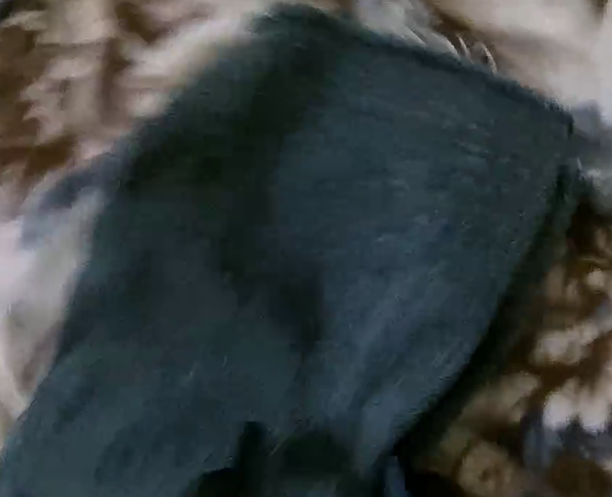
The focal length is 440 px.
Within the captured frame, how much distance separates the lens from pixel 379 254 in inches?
4.81

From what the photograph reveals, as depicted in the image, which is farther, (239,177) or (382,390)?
(239,177)

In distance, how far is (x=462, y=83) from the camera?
13.5 centimetres

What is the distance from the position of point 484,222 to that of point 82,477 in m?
0.16

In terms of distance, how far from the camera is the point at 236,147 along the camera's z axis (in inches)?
5.88

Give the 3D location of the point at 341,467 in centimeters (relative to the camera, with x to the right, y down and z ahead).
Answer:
(1.0, 5.9, 11.0)

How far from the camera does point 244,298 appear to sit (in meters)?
0.13

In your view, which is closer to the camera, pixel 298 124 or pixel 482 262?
pixel 482 262

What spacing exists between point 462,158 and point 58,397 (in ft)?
0.53

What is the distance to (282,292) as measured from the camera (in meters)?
0.13

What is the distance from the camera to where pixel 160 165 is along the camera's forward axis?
15.5 centimetres

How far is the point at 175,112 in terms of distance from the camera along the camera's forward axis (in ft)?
0.52

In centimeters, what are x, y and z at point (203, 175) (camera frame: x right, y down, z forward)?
(-3.5, -2.6, 15.0)

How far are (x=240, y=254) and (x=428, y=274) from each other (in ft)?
0.19

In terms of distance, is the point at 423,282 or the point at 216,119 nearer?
the point at 423,282

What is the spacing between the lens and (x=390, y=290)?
0.12m

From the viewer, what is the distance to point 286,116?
0.15 meters

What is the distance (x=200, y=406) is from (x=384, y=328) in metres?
0.06

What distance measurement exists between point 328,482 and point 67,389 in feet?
0.33

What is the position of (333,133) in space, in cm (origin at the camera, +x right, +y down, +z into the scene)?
(0.9, -3.8, 14.1)

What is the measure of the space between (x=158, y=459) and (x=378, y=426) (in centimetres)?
6.9
